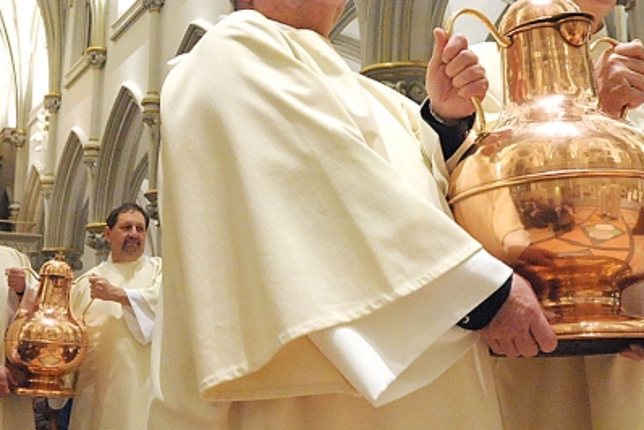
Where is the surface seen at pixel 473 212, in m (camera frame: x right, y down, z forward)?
(0.23, 0.00, 1.46)

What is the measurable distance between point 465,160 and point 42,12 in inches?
662

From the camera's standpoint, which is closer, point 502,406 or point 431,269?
point 431,269

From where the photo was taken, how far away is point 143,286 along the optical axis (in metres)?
4.83

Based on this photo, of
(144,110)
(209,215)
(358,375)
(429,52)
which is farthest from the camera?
(144,110)

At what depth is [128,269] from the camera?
4.88 m

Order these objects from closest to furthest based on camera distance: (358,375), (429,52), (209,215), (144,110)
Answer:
1. (358,375)
2. (209,215)
3. (429,52)
4. (144,110)

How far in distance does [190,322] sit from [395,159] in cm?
49

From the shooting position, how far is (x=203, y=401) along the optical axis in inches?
60.0

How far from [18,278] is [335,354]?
306 centimetres

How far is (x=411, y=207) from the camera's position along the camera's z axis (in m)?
1.38

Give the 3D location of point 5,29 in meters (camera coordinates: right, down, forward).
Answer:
(-6.91, -4.05, 20.33)

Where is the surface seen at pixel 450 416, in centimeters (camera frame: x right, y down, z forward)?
(20, 32, 150)

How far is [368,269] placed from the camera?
137 centimetres

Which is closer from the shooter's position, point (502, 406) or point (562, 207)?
point (562, 207)

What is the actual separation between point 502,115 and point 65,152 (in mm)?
15486

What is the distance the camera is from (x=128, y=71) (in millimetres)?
13485

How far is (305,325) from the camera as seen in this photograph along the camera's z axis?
134 cm

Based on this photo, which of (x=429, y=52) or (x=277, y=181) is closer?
(x=277, y=181)

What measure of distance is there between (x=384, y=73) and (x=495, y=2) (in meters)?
5.32

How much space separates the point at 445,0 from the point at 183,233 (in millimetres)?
7028

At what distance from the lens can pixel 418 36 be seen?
750cm

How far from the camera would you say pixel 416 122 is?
1.95m
